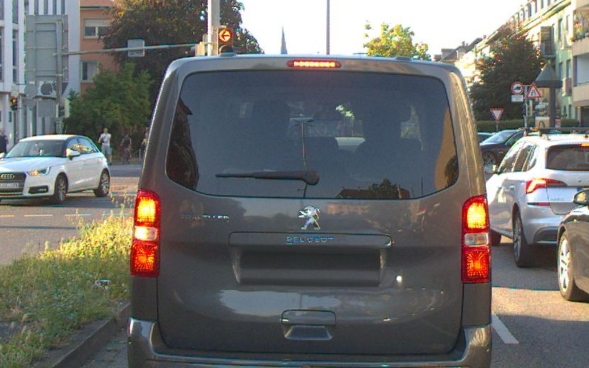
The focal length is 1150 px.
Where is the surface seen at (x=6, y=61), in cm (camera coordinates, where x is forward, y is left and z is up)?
(7143, 1763, 718)

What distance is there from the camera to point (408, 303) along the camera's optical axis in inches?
218

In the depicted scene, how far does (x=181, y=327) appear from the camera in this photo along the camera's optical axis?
218 inches

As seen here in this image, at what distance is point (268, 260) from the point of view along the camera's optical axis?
528 centimetres

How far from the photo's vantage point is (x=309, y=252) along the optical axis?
5.49 m

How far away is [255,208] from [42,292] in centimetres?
443

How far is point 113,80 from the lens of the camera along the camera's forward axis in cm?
7856

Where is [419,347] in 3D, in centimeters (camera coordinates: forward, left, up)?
(552, -60, -74)

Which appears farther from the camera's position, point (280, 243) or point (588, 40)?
point (588, 40)

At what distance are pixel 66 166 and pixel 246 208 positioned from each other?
66.7 feet

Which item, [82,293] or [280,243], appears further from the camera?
[82,293]

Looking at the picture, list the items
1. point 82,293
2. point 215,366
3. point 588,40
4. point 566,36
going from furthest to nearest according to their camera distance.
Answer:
1. point 566,36
2. point 588,40
3. point 82,293
4. point 215,366

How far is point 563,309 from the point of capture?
10219mm

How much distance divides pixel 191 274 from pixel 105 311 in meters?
3.51

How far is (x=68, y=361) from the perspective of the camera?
7244 millimetres

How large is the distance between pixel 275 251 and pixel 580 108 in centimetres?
7324

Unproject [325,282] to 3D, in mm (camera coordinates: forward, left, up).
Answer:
(5509, -149, -450)

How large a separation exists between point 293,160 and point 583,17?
70.2 m

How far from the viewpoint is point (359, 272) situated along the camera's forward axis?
549 cm

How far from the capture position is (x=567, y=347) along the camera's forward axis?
8.33 metres

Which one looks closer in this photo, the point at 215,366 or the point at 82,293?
the point at 215,366

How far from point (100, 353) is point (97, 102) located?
71.6 meters

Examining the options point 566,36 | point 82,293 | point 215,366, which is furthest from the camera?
point 566,36
